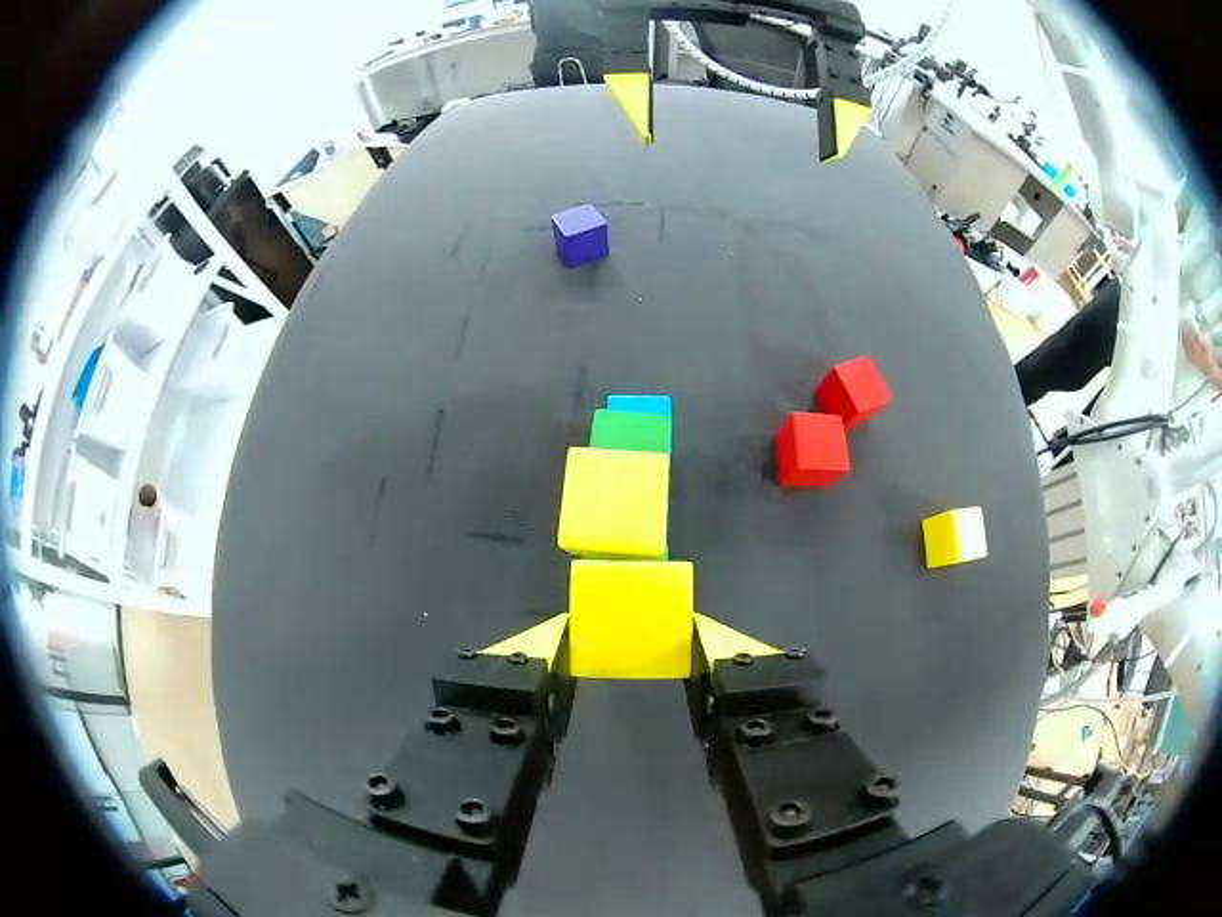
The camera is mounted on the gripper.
**Which side of the red cube at [854, 390], left or right in the camera view, faces away from the green cube at [634, 430]?**
right

**When painting this scene from back to front, would the green cube at [634, 430] be painted before the yellow cube at [631, 606]?**
yes

**If this photo were mirrored horizontally, which would appear on the left, the red cube at [854, 390] or the purple cube at [579, 228]?**
the red cube

**Suppose the image is rotated 180 degrees. Which of the purple cube at [579, 228] or the red cube at [854, 390] would end up nearer the top edge?**
the red cube

**If you slide a sheet of paper up over the printed photo from its bottom edge, which of the purple cube at [579, 228] or the red cube at [854, 390] gets hidden first?**
the red cube

